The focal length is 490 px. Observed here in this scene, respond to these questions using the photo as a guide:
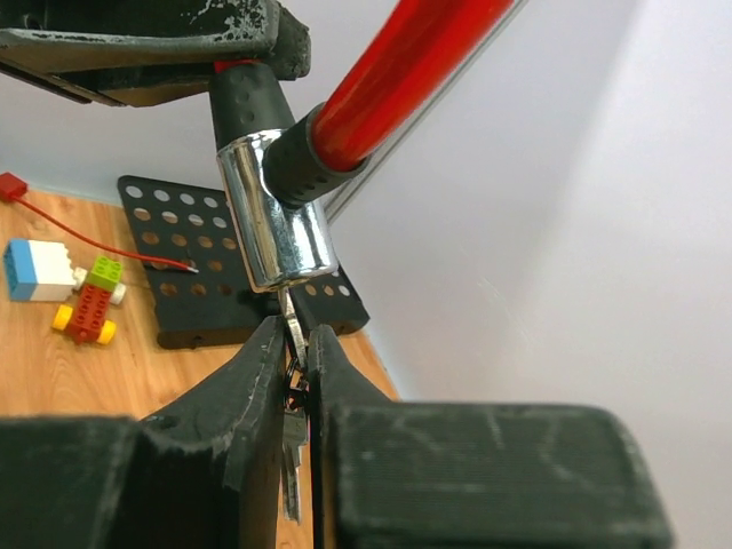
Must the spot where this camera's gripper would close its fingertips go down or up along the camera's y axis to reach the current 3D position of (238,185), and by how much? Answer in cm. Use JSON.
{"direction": "up", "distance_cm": 4.0}

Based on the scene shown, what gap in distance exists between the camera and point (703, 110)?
65.4 cm

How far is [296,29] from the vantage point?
138 millimetres

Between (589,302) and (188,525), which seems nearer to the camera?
(188,525)

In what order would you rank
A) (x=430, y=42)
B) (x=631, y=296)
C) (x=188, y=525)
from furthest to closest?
(x=631, y=296) > (x=430, y=42) > (x=188, y=525)

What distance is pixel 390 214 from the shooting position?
3.100 ft

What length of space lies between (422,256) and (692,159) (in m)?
0.405

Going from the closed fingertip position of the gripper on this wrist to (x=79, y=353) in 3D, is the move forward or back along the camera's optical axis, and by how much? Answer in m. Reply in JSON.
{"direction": "forward", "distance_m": 0.362}

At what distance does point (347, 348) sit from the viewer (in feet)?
2.829

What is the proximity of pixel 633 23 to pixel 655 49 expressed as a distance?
5.5 centimetres

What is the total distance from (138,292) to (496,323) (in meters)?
0.532

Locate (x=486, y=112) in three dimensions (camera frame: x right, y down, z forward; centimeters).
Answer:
(20.0, -27.1, 84.1)

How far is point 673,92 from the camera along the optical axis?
0.678 metres

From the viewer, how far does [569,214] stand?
0.741m

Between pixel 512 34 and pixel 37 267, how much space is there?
2.576 ft

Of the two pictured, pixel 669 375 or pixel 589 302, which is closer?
pixel 669 375

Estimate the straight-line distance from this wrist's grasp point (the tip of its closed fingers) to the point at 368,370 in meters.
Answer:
0.746

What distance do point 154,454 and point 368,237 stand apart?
938 millimetres

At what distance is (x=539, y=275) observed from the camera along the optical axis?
75.8 cm

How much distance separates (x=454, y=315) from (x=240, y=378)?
0.764 m

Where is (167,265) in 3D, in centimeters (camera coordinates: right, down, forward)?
(-26.3, -1.1, 62.8)

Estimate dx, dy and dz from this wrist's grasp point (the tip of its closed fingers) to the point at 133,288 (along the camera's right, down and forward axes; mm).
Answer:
(-285, 2, 469)

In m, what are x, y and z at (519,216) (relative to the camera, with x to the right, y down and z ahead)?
(0.236, -0.090, 0.786)

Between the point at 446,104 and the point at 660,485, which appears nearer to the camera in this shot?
the point at 660,485

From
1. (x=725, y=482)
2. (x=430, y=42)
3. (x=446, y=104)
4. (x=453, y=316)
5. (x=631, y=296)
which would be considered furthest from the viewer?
(x=446, y=104)

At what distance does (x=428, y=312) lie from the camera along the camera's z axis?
87.0 cm

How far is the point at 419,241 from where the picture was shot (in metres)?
0.898
